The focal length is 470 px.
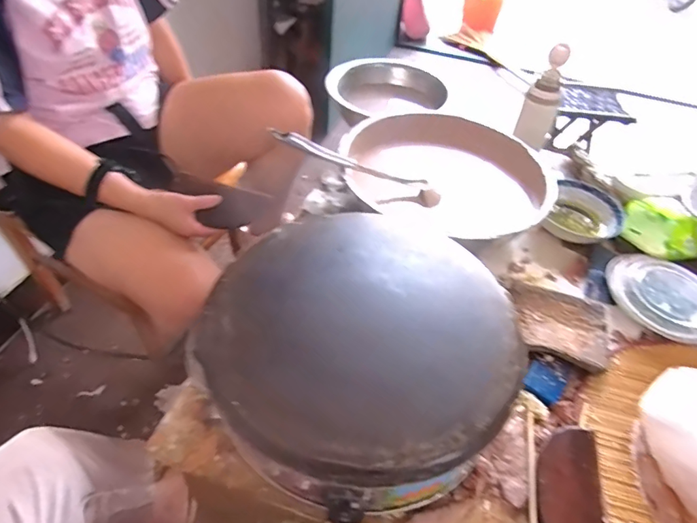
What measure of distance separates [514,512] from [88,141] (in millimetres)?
855

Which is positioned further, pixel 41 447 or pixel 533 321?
pixel 533 321

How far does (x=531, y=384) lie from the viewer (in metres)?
0.653

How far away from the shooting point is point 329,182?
0.948 metres

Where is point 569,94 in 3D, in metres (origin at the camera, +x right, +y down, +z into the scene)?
(0.781, -0.591, 1.663)

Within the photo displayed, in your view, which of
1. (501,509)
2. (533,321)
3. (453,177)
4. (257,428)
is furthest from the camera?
(453,177)

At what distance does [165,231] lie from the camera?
2.608 feet

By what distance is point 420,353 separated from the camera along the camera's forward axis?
524 millimetres

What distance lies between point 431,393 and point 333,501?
15.0cm

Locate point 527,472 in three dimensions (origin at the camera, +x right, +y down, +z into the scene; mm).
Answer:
(217, 257, 571)

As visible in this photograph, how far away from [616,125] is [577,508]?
2032 mm

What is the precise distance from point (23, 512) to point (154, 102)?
2.269 ft

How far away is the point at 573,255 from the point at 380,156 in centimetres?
41.2

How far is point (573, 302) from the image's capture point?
764 millimetres

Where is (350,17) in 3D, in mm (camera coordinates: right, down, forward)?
(10, -1032, 1992)

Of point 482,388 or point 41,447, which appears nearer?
point 482,388

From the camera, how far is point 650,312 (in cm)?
74.6

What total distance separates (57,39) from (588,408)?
939 millimetres

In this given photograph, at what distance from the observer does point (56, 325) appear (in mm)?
1195

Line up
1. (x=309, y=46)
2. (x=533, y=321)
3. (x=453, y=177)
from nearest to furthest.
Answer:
1. (x=533, y=321)
2. (x=453, y=177)
3. (x=309, y=46)

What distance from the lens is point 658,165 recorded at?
6.444 ft

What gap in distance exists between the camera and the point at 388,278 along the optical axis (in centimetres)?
60.0

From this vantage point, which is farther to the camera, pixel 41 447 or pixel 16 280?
pixel 16 280
